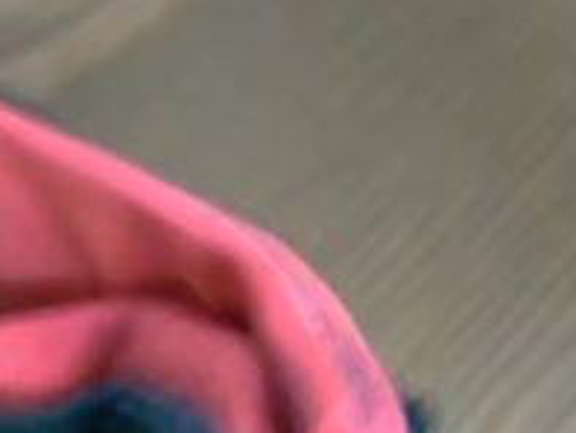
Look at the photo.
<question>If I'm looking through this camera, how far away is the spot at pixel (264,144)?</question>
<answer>0.274 metres</answer>
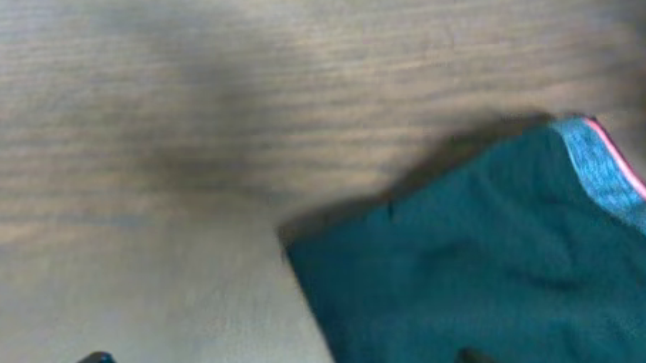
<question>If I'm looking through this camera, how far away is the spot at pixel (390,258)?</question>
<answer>0.291 metres</answer>
